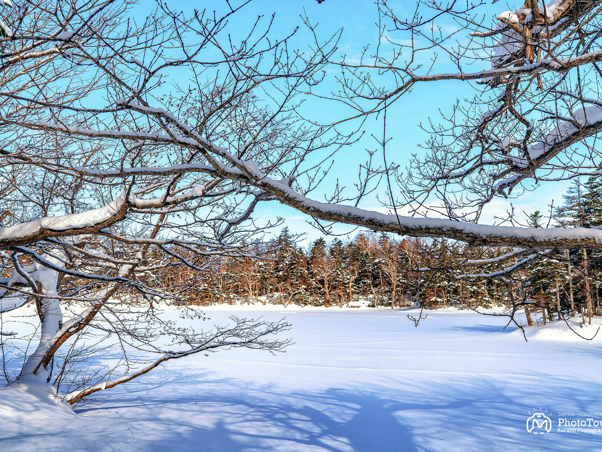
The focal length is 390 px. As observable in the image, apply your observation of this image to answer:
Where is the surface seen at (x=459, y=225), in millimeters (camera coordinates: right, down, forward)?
(1127, -3, 2797)

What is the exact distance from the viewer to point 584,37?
3.21 m

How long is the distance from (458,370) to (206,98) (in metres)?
10.5

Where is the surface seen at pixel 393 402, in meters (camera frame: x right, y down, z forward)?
(1.93, 3.70, 8.18)

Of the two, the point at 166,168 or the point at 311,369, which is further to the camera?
the point at 311,369

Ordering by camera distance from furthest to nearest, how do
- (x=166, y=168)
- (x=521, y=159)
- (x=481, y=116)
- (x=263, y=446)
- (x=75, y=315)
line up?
(x=75, y=315), (x=263, y=446), (x=481, y=116), (x=521, y=159), (x=166, y=168)

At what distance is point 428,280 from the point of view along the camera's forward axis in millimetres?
4301

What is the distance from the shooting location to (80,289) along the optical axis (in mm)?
5887

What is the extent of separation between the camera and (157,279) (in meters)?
6.70

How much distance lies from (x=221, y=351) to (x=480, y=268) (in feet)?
37.5

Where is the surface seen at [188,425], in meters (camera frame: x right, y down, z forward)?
(-1.89, 3.31, 6.40)

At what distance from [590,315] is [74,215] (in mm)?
11198

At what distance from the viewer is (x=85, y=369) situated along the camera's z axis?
35.9 ft

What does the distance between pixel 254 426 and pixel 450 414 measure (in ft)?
12.2

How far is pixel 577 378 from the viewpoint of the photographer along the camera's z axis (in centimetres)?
1020

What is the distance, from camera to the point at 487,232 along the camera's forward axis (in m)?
2.77

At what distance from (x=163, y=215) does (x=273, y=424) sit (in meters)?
4.16

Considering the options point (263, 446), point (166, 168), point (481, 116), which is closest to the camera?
point (166, 168)

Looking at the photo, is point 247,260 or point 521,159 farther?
point 247,260

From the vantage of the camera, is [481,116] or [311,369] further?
[311,369]

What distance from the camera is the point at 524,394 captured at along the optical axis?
8827 millimetres

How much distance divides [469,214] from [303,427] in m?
4.79

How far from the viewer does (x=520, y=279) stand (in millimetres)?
4208
